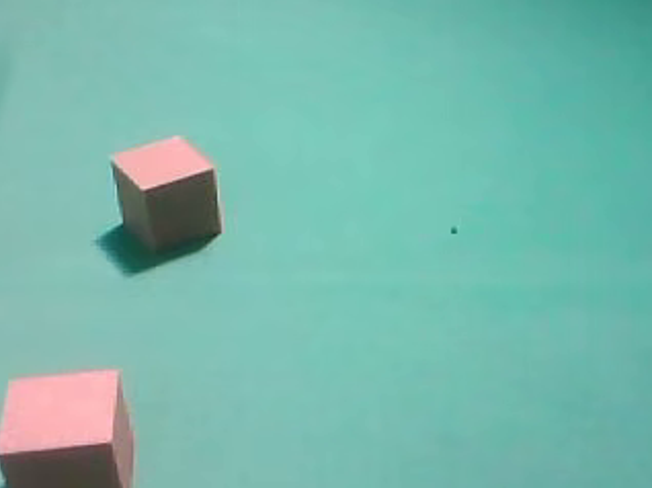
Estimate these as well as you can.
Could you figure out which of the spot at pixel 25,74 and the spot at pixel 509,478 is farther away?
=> spot at pixel 25,74
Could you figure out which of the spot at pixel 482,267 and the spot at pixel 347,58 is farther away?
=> spot at pixel 347,58
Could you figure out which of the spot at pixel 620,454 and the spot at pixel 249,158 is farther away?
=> spot at pixel 249,158
